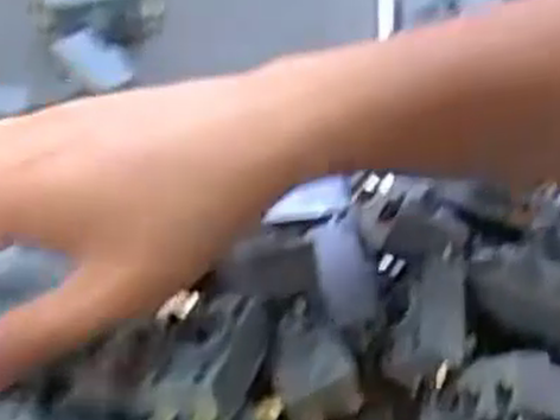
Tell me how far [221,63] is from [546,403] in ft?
2.48

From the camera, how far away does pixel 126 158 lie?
0.29 meters

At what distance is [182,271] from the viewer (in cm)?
29.8

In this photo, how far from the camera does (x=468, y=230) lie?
1.290 ft

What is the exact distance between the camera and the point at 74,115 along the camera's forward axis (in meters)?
0.30

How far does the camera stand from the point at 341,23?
3.513 feet

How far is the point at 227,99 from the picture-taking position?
29.8 cm

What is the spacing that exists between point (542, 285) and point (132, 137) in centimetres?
18.6

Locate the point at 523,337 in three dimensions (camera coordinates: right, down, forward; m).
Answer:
(0.103, 0.054, 0.382)

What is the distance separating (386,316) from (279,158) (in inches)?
3.87

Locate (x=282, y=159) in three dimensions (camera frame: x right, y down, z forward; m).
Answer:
(0.002, -0.016, 0.291)

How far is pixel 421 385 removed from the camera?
35.5 centimetres

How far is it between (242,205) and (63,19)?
23.5cm

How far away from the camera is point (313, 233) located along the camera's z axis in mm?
370

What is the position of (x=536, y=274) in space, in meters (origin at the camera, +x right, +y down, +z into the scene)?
(0.109, 0.027, 0.381)

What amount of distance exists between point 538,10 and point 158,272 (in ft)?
0.54

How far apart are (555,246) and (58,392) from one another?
0.21 m

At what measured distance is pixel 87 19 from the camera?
0.48 meters
